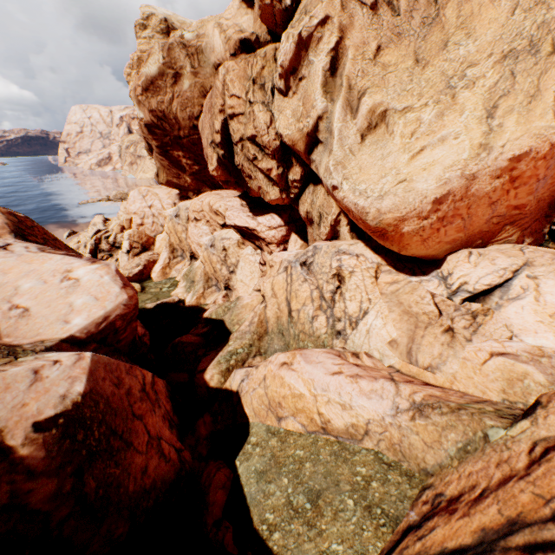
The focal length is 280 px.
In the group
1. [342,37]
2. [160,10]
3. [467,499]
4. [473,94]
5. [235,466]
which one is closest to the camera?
[467,499]

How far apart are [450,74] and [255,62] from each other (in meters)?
11.0

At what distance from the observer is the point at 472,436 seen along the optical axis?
7328 millimetres

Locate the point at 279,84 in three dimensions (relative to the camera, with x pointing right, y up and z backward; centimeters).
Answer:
(11, 1000, -1438)

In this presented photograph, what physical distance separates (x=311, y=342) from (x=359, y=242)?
6.27m

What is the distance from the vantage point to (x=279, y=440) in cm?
1110

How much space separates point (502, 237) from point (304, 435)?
13.2 meters

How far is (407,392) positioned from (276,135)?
1429 centimetres

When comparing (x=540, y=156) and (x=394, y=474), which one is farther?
(x=540, y=156)

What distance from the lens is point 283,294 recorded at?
16656 millimetres

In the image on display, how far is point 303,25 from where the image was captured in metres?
12.6

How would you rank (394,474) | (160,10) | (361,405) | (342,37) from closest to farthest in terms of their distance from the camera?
(394,474), (361,405), (342,37), (160,10)

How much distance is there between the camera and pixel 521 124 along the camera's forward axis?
10.4 metres

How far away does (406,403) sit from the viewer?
9.23m

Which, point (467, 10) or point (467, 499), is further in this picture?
point (467, 10)

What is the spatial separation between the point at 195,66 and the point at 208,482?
29.3 m

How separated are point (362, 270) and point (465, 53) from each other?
10460 millimetres

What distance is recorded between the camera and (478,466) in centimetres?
657

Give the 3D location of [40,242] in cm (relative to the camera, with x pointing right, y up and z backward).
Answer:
(-1300, 193, -1521)

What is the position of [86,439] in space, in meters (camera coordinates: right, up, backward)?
(-4.98, -4.22, -7.23)

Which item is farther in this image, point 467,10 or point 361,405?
point 467,10

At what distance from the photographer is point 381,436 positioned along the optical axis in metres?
9.32

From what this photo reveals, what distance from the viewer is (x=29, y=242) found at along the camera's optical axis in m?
14.4
